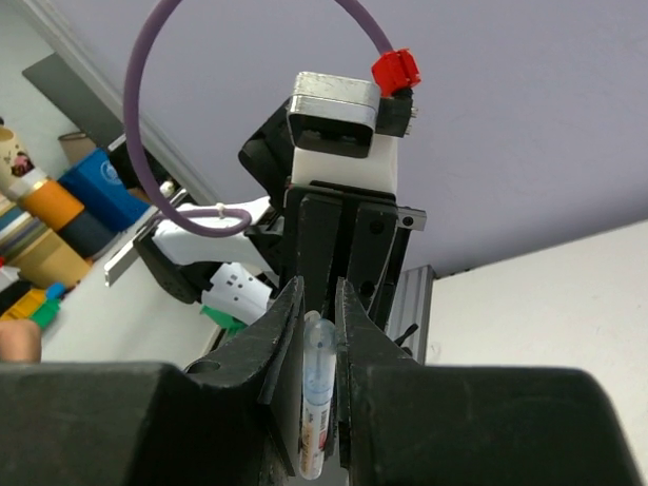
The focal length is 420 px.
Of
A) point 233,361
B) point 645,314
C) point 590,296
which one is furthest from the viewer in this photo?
point 590,296

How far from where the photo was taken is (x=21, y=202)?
2303mm

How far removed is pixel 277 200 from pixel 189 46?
455 mm

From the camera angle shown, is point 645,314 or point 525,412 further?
point 645,314

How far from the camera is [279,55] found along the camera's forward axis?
618mm

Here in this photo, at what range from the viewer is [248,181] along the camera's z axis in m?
0.793

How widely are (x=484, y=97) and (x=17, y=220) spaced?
243.9 centimetres

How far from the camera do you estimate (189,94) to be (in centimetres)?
70.2

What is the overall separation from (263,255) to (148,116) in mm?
515

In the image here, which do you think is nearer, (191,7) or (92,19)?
(191,7)

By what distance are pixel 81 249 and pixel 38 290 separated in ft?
1.363

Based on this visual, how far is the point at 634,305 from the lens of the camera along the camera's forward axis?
1.699 feet

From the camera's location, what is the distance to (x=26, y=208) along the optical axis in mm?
2317

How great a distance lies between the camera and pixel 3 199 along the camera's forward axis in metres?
2.188

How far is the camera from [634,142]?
0.570 meters

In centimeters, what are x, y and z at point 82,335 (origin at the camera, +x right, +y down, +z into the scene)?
(-117.8, 45.3, 204.8)

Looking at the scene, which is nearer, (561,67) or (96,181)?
(561,67)

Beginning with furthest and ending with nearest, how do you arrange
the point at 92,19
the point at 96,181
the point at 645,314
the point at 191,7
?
the point at 96,181
the point at 92,19
the point at 191,7
the point at 645,314

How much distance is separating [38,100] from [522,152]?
290.5 cm

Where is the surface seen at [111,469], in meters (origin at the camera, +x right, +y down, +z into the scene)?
(-0.016, 0.017, 0.031)

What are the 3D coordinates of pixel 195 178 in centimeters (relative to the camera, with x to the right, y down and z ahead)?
(-24.9, -12.5, 81.0)

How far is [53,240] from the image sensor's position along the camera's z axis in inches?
89.60

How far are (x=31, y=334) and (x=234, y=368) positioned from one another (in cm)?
125.4
